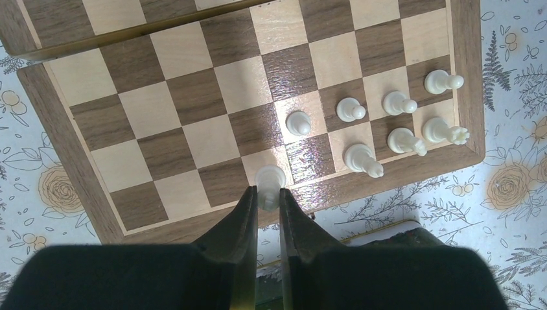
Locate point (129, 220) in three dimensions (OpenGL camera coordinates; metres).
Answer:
(-0.100, -0.046, -0.193)

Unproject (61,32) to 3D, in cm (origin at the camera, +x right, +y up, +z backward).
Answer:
(-12.3, 7.1, -16.1)

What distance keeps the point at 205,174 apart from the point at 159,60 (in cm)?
7.7

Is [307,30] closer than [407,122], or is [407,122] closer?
[307,30]

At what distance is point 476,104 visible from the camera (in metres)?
0.196

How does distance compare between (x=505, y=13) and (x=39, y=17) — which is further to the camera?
(x=505, y=13)

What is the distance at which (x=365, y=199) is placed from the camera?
0.768 ft

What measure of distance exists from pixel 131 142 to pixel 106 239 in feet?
0.243

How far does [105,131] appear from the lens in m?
0.177

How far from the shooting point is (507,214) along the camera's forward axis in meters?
0.251

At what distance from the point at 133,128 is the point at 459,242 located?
0.290 meters

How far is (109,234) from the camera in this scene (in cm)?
19.4

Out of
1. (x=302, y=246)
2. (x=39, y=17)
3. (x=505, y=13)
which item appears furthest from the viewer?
(x=505, y=13)

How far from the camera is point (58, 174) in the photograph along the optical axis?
8.12 inches

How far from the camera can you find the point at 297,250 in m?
0.068

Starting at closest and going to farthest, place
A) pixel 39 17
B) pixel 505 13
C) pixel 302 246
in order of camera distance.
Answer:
pixel 302 246
pixel 39 17
pixel 505 13

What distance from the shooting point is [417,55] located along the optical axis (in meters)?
0.184

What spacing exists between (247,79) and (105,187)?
120 millimetres

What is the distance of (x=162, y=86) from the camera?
6.84 inches

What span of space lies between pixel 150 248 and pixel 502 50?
0.920ft

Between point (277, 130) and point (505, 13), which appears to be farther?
point (505, 13)

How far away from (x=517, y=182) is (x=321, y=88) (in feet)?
0.679

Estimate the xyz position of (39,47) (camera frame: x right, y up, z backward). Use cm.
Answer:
(-13.6, 6.2, -16.2)
